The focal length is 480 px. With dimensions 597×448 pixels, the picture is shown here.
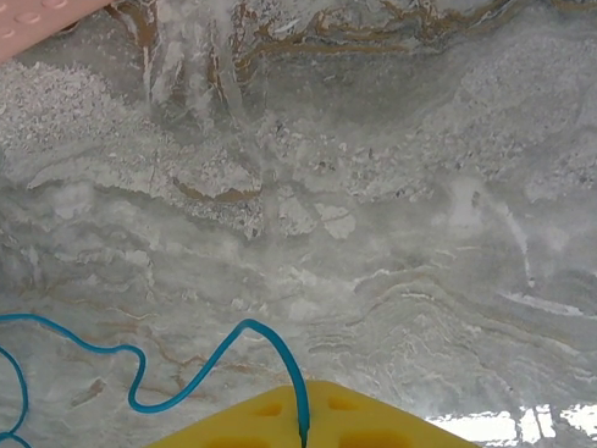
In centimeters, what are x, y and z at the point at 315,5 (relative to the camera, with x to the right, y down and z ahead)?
(0.6, -8.1, 17.7)

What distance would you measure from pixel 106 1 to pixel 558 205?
0.192 m

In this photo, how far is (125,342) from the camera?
217 mm

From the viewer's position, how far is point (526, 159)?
0.160m

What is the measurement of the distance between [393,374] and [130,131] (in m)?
0.149

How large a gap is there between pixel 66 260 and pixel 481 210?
18.4 centimetres

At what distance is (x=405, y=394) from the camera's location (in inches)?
7.05

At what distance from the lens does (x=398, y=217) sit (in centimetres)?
17.5

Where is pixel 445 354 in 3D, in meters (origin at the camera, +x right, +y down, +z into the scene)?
(0.054, 0.048, 0.174)

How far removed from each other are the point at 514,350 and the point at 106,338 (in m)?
0.174

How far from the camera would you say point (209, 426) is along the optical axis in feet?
0.240

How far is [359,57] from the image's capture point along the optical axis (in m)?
0.174

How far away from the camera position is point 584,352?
6.27 inches

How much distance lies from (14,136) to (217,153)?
0.109 metres

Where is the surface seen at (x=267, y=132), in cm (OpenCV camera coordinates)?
(-1.2, -3.6, 18.7)

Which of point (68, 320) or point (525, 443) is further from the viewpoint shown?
point (68, 320)

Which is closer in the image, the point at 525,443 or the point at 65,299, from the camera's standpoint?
the point at 525,443

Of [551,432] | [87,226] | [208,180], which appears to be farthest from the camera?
[87,226]

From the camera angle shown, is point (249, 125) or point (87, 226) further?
point (87, 226)

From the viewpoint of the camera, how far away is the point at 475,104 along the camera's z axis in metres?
0.163

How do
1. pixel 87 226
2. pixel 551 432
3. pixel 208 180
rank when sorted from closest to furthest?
pixel 551 432, pixel 208 180, pixel 87 226

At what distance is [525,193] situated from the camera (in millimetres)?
161

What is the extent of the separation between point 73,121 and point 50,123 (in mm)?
14
